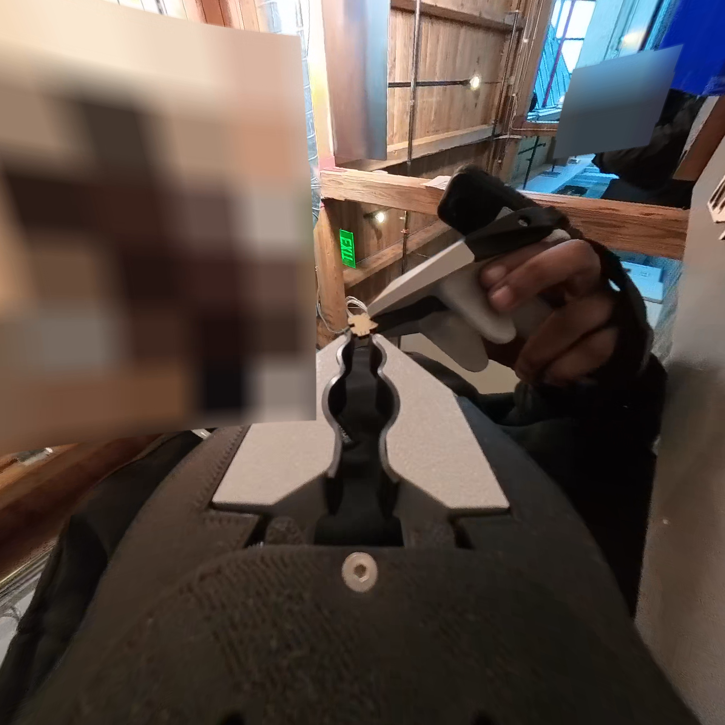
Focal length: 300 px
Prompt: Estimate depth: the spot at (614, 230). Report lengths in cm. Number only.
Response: 150.8

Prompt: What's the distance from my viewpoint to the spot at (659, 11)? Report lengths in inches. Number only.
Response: 180.9

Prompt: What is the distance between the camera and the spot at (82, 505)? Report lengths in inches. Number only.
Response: 9.6

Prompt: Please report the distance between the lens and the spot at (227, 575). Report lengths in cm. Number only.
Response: 4.9

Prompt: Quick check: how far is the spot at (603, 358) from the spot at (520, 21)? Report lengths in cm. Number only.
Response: 688.1

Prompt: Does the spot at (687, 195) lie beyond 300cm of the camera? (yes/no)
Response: no

